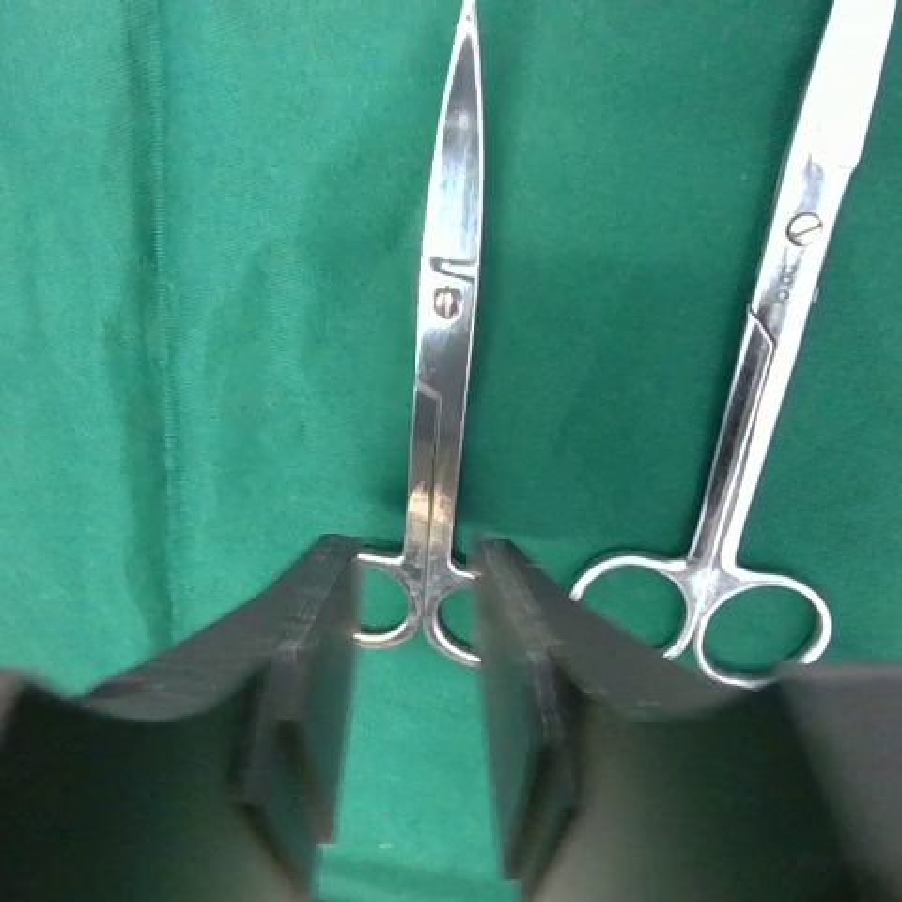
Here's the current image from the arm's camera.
the cloth at 123,224 lateral side relative to the gripper	left
fingertip-to-steel scissors at 840,94 distance	10.7 cm
